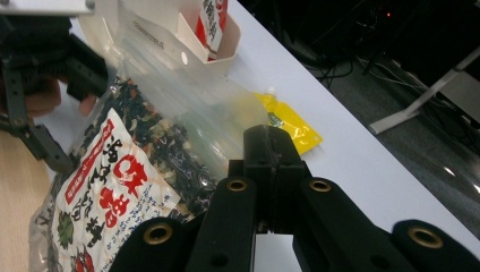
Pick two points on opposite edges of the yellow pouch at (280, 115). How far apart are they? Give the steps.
True size ≈ 13.6 cm
Edge pixels: (258, 93), (312, 147)
Size in the image = √((312 - 258)² + (147 - 93)²) = 76 px
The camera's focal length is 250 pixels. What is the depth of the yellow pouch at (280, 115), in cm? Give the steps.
Distance = focal length · true size / size in the image = 250 · 13.6 / 76 = 44.7 cm
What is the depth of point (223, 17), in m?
0.371
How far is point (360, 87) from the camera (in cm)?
168.8
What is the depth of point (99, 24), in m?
0.397
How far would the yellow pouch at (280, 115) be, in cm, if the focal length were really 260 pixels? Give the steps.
Distance = focal length · true size / size in the image = 260 · 13.6 / 76 = 46.5 cm
